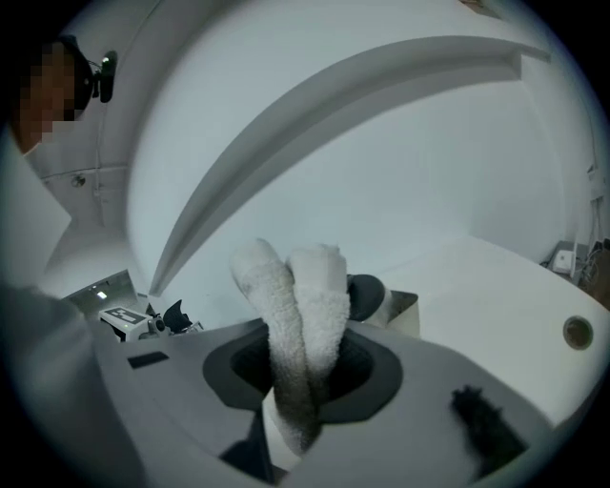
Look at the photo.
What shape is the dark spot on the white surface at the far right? Round
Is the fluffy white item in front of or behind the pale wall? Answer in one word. front
I need to know which of the spot at (199, 232) and the spot at (323, 232) is farther from the camera. Answer in a sentence. The spot at (199, 232) is further.
So is the spot at (336, 225) further from the camera than 120 cm, would you say? (yes/no) No
Which sits in front relative to the camera, the spot located at (304, 305) or the spot at (348, 199)? Answer in a sentence. The spot located at (304, 305) is closer to the camera.
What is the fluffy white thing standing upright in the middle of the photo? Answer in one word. towel
